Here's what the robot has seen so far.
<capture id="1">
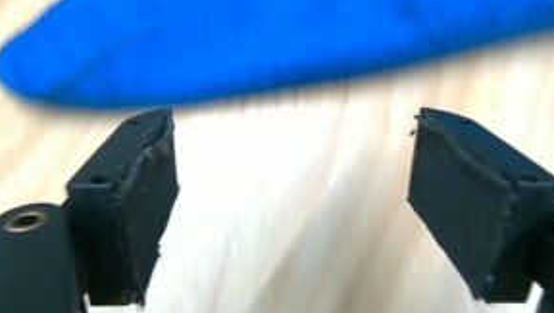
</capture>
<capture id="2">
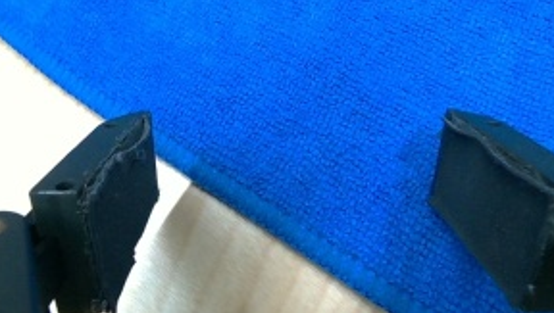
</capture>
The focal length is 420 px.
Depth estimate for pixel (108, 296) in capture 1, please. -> Estimated at 7.7 cm.
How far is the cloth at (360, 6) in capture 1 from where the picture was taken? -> I'd estimate 17.7 cm.
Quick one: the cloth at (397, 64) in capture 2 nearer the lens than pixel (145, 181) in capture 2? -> no
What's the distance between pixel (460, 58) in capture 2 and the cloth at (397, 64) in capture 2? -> Approximately 1.6 cm.
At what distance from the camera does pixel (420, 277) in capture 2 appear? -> Looks like 9.9 cm.
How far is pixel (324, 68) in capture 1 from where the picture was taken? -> Estimated at 16.7 cm.
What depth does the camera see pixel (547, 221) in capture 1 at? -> Its depth is about 7.3 cm.
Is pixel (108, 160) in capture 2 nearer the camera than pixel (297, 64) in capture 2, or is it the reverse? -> Pixel (108, 160) in capture 2 is closer to the camera.
